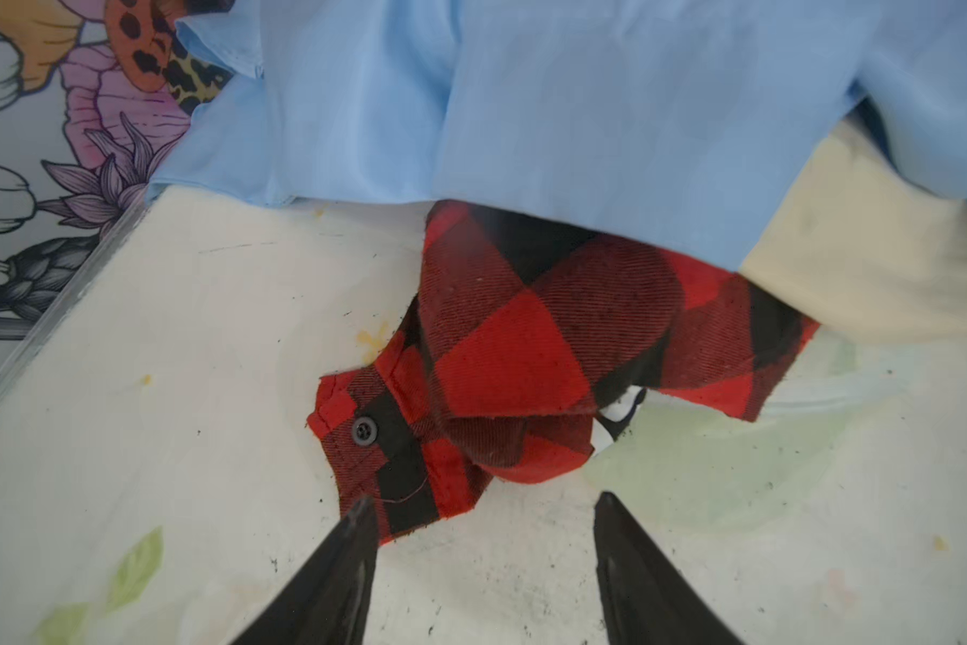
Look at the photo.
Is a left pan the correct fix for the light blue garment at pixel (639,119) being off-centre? No
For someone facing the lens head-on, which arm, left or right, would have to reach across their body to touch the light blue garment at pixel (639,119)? Right
